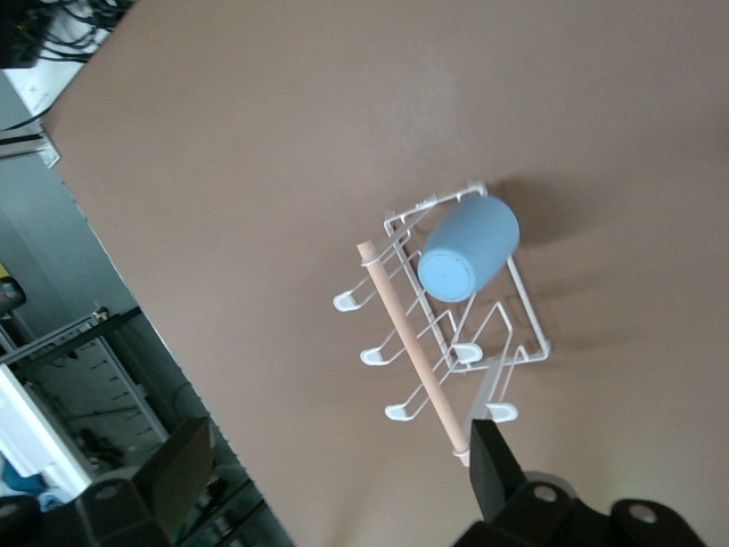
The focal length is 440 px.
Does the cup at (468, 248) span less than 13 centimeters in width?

yes

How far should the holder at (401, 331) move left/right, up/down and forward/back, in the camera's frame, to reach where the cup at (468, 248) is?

5.4 centimeters right, 7.3 centimeters up, 3.5 centimeters back

